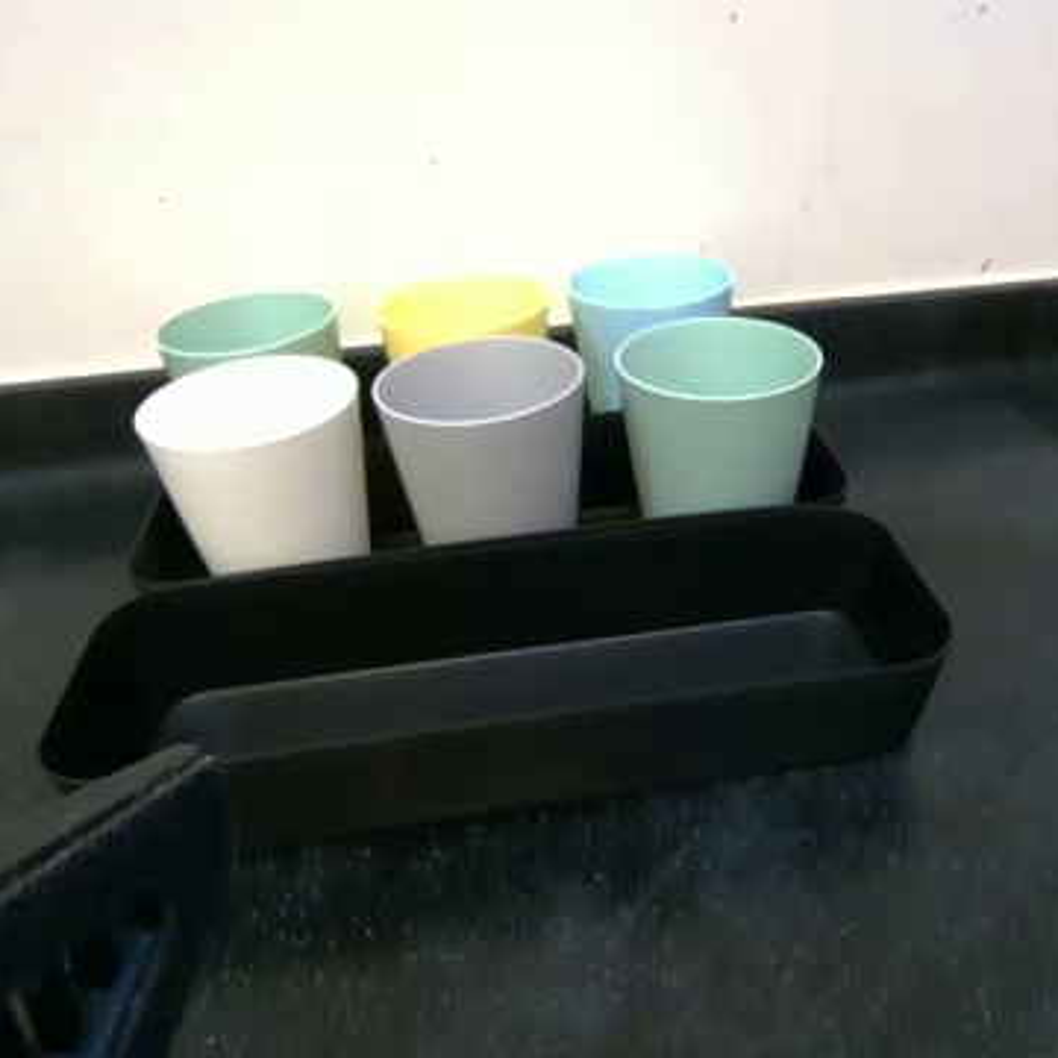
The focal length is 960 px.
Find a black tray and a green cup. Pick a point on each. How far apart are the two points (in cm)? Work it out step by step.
Black tray: at (583, 662), depth ≈ 34.2 cm
Green cup: at (721, 371), depth ≈ 37.6 cm
Difference in the image plane ≈ 12.2 cm
Depth difference = 37.6 - 34.2 = 3.4 cm
Total distance = √(difference in the image plane² + depth difference²) = √(12.2² + 3.4²) = 12.7 cm
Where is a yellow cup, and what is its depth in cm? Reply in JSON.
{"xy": [448, 310], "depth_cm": 42.8}
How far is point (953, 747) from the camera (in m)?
0.300
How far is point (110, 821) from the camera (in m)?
0.085
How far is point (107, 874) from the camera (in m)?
0.085
